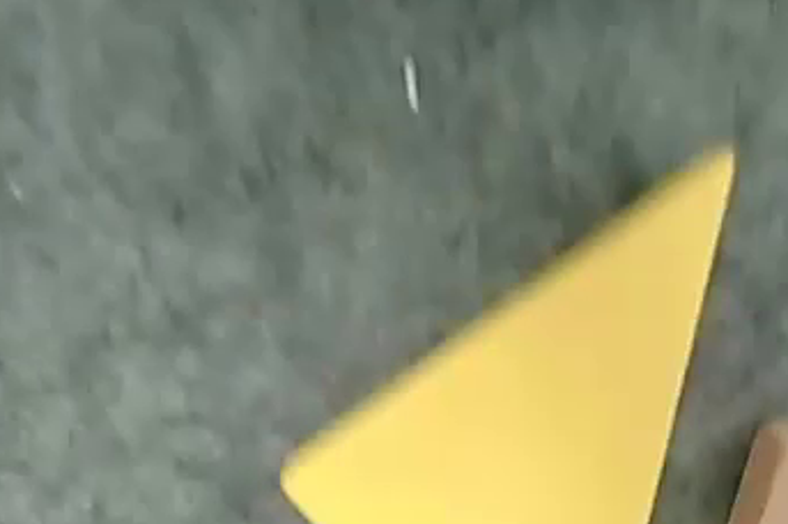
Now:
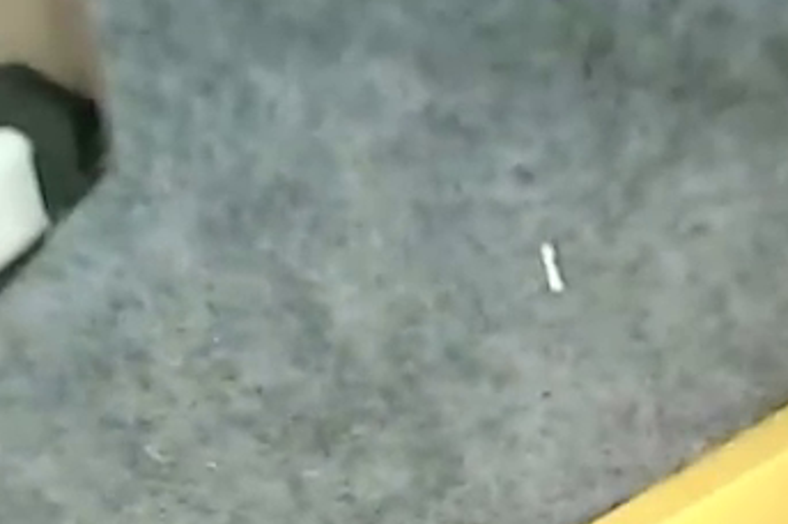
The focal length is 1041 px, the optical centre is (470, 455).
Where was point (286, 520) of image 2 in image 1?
[125, 290]
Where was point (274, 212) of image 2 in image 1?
out of view
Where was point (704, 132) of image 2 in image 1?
out of view
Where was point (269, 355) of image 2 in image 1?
[147, 115]
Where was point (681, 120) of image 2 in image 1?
out of view
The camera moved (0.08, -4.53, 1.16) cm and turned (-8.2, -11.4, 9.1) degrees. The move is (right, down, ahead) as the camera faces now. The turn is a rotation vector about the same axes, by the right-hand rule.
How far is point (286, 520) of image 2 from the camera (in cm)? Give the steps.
Match in image 1: (125, 290)
Lens distortion: small
Without the rotation = (125, 290) rotated by (8.2, 11.4, -9.1) degrees = (304, 185)
Disparity in y = 185 − 520 = -335 px
Pixels from centre = 185 − 455 = -270 px
Depth = (focal length × move down − pixels from centre × move ahead) ÷ disparity = (1041 × (-4.53) − (-270) × 1.16) ÷ (-335) = (-4715.73 − (-313.2)) ÷ (-335) = -4402.53 ÷ (-335) = 13.1 cm
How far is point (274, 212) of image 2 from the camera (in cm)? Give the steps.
Match in image 1: out of view, so can't triangulate
Depth by eye ≈ 11.1 cm
